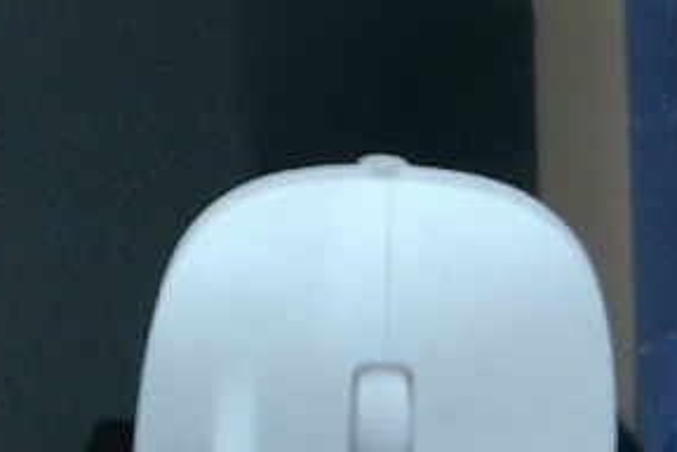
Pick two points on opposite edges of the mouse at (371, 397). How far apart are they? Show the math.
True span: about 6.0 cm
Endpoints: (139, 397), (614, 397)
Span in pixels = 614 - 139 = 475 px
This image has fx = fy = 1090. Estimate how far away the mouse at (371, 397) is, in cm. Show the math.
Depth = focal length * true span / span in pixels = 1090 * 6.0 / 475 = 13.8 cm
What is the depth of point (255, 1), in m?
0.183
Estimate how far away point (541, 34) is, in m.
0.188
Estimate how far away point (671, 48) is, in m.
0.189
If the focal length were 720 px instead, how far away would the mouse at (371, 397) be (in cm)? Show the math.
Depth = focal length * true span / span in pixels = 720 * 6.0 / 475 = 9.1 cm
